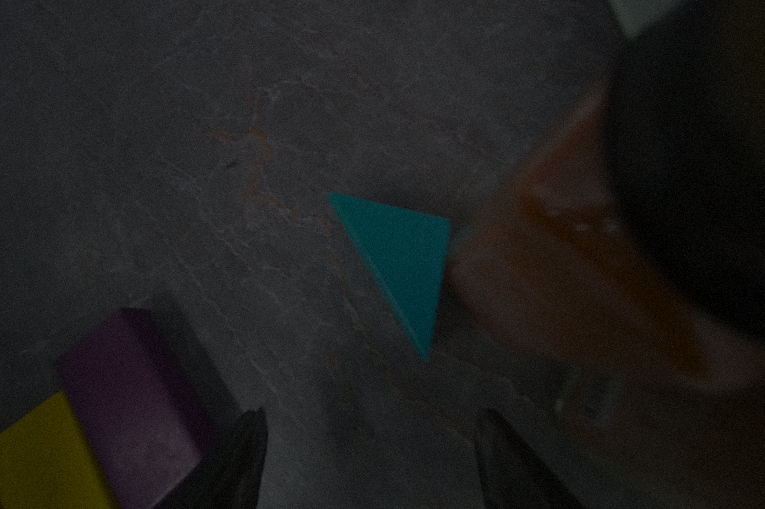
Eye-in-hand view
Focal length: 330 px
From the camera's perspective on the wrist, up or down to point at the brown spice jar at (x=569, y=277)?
up

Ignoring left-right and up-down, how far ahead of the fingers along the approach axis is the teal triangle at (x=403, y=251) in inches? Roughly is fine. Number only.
1

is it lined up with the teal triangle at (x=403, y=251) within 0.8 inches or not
no

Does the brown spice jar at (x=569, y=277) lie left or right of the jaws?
right

